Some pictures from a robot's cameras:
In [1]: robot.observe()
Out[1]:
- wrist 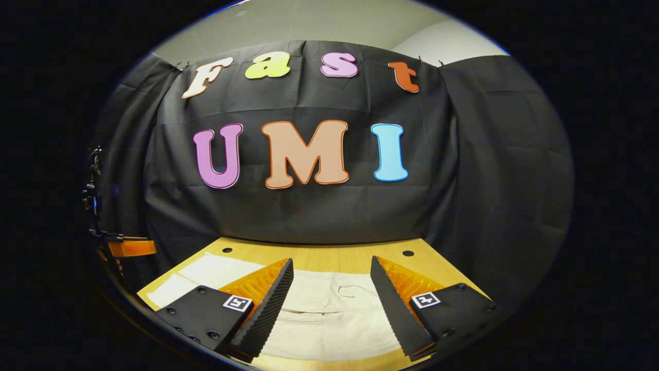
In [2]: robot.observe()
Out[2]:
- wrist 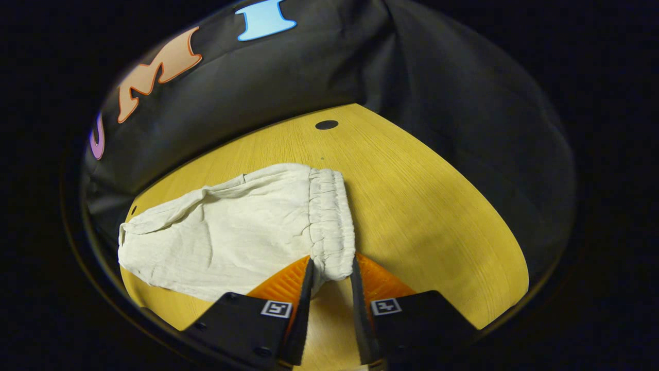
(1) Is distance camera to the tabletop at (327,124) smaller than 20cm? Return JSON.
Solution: {"value": false}
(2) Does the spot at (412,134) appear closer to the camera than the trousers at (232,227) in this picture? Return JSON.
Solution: {"value": false}
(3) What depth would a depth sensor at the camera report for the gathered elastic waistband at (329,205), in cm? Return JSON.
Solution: {"value_cm": 16.0}
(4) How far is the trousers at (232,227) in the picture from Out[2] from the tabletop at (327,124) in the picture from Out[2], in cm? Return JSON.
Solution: {"value_cm": 30.3}
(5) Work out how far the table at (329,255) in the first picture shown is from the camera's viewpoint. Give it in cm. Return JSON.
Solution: {"value_cm": 65.1}
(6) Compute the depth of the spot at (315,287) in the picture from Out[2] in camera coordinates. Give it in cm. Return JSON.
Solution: {"value_cm": 11.4}
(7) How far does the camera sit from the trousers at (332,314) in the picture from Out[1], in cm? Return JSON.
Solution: {"value_cm": 32.1}
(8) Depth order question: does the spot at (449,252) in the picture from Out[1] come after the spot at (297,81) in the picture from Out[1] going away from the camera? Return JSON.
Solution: {"value": true}
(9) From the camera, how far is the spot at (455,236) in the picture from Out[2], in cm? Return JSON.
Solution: {"value_cm": 13.2}
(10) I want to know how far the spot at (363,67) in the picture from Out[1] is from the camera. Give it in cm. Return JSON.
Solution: {"value_cm": 57.8}
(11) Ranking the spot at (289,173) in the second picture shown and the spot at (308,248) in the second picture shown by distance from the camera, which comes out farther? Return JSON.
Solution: {"value": "spot at (289,173) in the second picture shown"}
